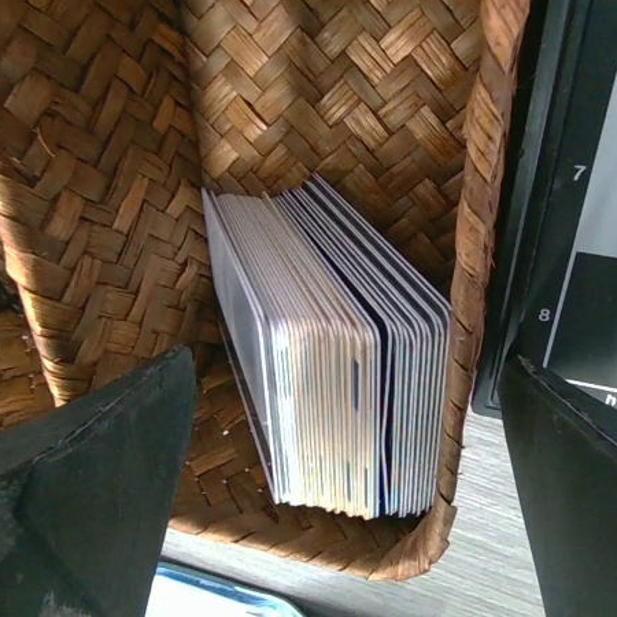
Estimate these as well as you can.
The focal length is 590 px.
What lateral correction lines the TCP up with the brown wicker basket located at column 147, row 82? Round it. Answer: left 5 cm
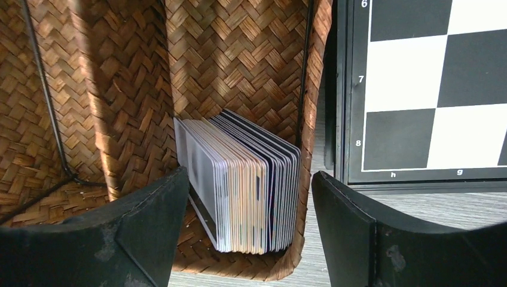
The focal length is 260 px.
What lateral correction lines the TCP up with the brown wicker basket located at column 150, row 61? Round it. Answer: left 6 cm
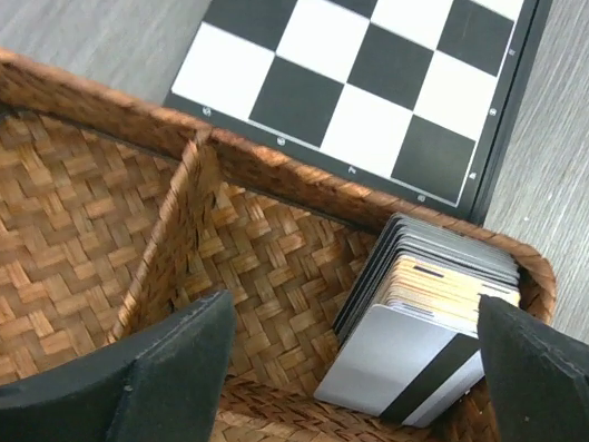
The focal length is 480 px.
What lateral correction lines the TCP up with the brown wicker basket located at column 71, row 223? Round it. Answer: left 14 cm
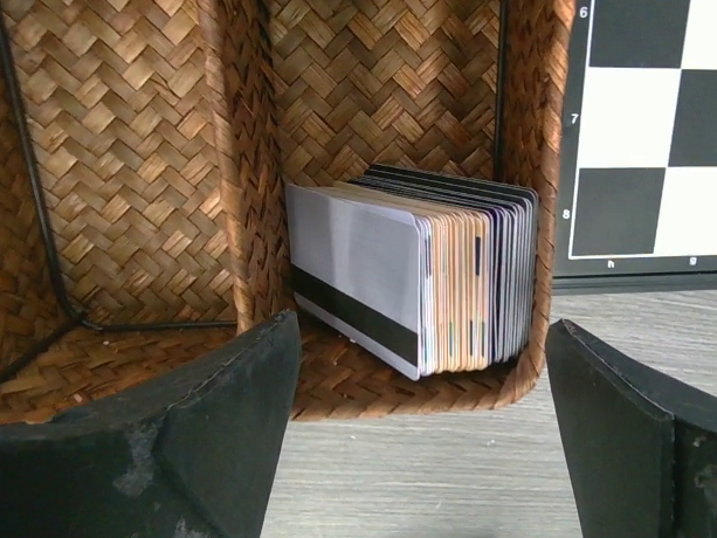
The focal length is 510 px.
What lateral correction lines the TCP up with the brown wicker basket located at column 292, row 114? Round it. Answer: left 5 cm
